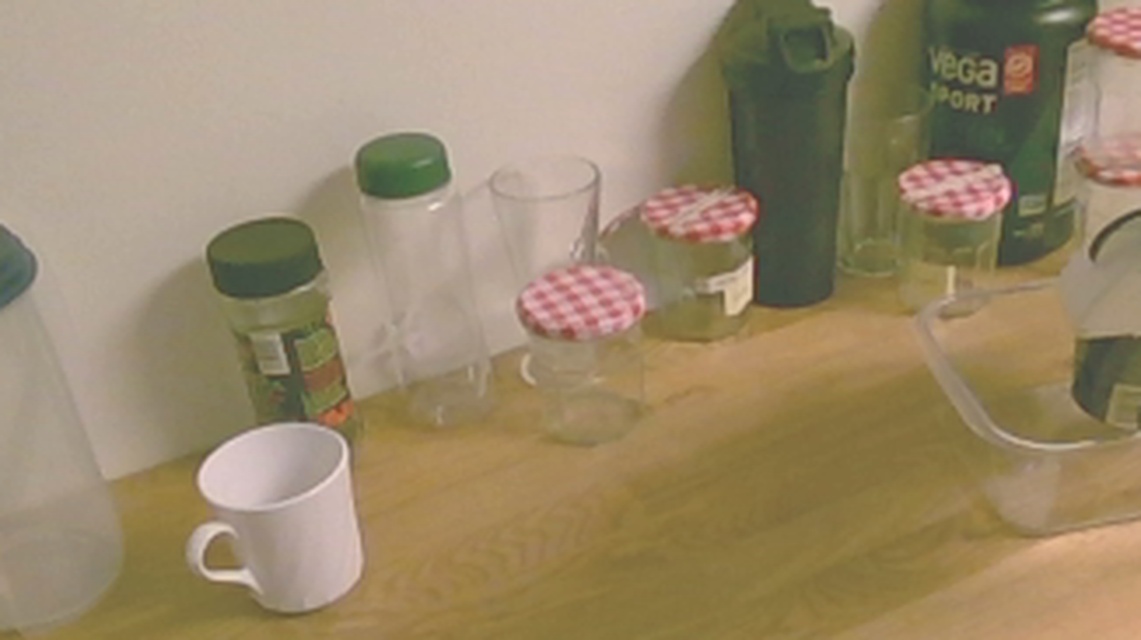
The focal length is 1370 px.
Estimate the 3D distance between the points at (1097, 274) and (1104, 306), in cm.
1.9
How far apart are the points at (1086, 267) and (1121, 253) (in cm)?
2.6
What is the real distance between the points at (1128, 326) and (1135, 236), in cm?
6.7
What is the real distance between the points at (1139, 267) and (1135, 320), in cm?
5.2
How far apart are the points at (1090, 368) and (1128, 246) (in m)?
0.147
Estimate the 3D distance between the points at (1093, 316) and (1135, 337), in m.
0.057
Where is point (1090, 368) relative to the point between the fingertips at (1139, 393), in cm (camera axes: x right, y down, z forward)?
-4.0, -1.3, -3.0
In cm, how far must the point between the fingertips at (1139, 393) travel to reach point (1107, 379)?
6.1
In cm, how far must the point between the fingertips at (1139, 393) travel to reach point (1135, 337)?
9.7
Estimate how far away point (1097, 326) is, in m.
0.746
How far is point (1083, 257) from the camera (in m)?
0.730
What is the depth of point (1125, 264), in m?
0.701
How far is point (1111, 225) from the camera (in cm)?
69.2
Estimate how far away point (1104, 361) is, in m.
0.813
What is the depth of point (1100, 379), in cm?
82.3
